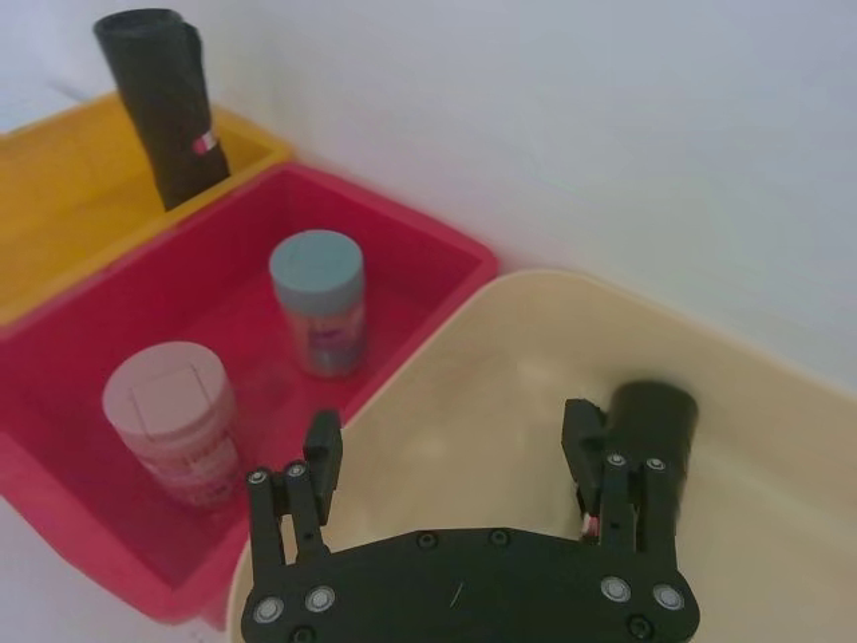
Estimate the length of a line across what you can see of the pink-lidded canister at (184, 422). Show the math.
True size ≈ 4.6 cm
Edges: (137, 456), (230, 391)
Size in the image = √((230 − 137)² + (456 − 391)²) = 113 px
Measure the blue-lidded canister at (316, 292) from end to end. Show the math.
True size ≈ 8.7 cm
Edges: (315, 230), (319, 375)
Size in the image = √((319 − 315)² + (375 − 230)²) = 145 px
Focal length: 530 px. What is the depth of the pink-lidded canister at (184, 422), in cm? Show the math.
Depth = focal length × true size ÷ size in the image = 530 × 4.6 ÷ 113 = 21.6 cm
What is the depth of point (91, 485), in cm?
27.7
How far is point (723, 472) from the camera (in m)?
0.293
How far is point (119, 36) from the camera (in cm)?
27.9
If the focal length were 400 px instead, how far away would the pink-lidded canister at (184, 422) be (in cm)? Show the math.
Depth = focal length × true size ÷ size in the image = 400 × 4.6 ÷ 113 = 16.3 cm
